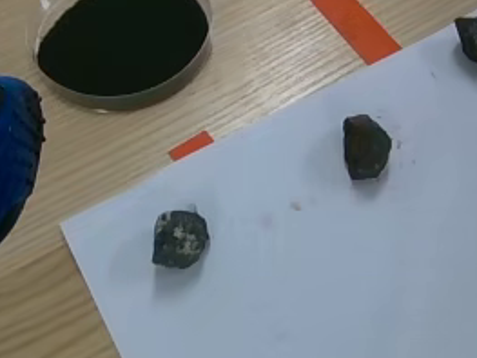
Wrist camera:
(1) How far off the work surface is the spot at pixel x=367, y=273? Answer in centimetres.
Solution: 0.0 cm.
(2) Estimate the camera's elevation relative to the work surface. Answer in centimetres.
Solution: 27.4 cm.
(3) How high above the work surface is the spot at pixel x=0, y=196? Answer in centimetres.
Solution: 18.2 cm.
